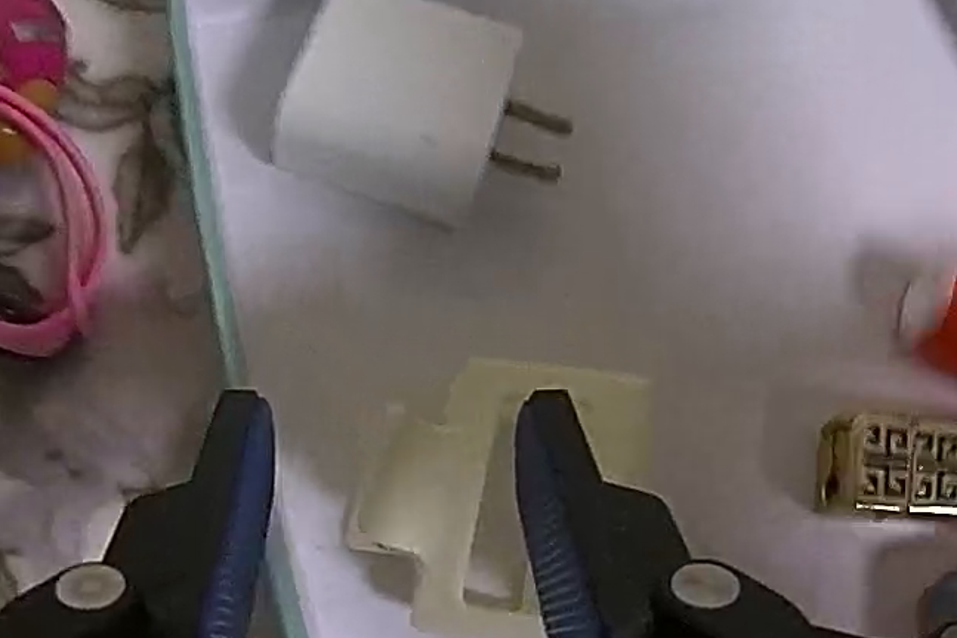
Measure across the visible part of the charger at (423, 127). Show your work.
True size ~ 4.3 cm
Edge pixels: (397, 207), (463, 10)
Apparent size = sqrt((463 - 397)**2 + (207 - 10)**2) = 208 px
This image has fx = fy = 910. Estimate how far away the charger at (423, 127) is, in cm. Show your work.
Distance from the camera = focal length * true size / apparent size = 910 * 4.3 / 208 = 18.8 cm
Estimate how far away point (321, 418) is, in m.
0.175
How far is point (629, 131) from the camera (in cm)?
20.9
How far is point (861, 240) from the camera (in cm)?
20.3
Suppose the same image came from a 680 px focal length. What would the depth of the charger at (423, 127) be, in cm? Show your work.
Distance from the camera = focal length * true size / apparent size = 680 * 4.3 / 208 = 14.1 cm
